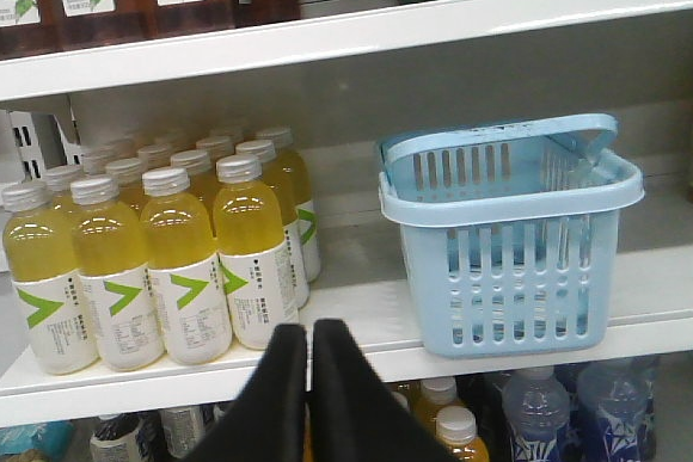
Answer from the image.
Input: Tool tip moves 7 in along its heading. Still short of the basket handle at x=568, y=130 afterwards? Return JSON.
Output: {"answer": true}
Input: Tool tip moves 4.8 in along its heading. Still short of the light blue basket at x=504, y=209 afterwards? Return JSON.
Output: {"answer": true}
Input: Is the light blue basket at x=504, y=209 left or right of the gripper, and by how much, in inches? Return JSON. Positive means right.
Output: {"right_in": 5.9}
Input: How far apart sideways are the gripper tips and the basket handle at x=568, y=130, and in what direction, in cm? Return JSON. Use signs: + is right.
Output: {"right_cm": 19.7}
